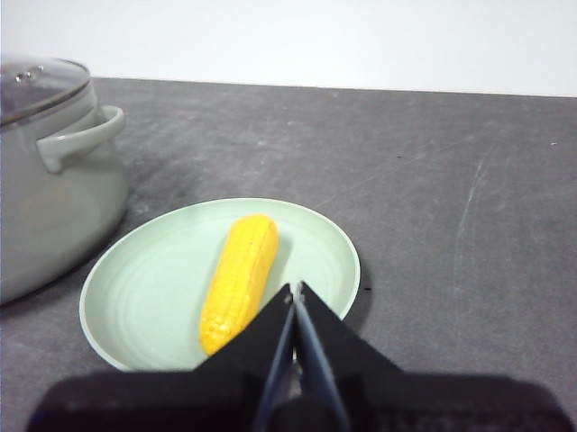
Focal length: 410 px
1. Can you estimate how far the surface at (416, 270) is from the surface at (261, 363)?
0.27m
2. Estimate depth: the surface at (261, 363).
0.08m
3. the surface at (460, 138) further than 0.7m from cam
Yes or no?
no
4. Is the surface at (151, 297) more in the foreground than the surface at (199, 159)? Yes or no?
yes
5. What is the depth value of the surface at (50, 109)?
0.29m
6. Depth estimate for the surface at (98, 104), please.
0.34m
